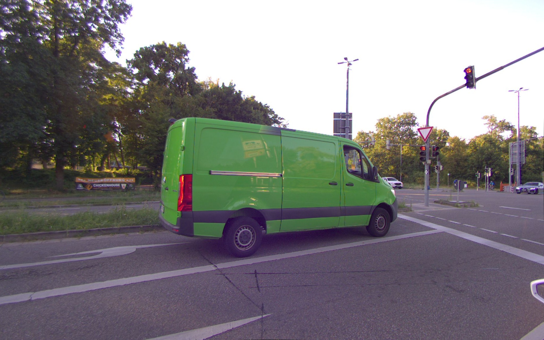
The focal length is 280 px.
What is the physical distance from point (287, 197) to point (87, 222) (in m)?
4.76

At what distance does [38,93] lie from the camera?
16669 millimetres

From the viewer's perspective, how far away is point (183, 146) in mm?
4435

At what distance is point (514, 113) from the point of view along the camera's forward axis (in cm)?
4098

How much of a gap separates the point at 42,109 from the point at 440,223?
1006 inches

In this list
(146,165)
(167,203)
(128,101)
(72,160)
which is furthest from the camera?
(128,101)

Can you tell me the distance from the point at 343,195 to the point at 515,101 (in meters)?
49.6

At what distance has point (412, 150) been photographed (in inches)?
2786

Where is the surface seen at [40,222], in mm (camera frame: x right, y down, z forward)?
(-5073, 1057, 6051)

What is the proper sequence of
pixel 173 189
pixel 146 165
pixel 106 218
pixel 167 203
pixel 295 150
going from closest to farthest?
pixel 173 189, pixel 167 203, pixel 295 150, pixel 106 218, pixel 146 165

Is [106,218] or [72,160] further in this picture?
[72,160]

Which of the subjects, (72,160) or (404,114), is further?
(404,114)

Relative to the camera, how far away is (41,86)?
1658cm

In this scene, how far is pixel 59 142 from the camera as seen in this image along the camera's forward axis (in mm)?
19450

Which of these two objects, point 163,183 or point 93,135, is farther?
point 93,135

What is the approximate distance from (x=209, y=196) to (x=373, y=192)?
4.03m

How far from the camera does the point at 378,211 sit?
687 cm

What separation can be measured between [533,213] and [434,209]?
3558 millimetres

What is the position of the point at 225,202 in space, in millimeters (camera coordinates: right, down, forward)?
(-827, 503, 4743)

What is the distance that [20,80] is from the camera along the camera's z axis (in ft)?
47.5

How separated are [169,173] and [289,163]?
222 cm

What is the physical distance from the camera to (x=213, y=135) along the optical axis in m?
4.71

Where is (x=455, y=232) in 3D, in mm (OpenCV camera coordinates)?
(4672, 1489, 7175)
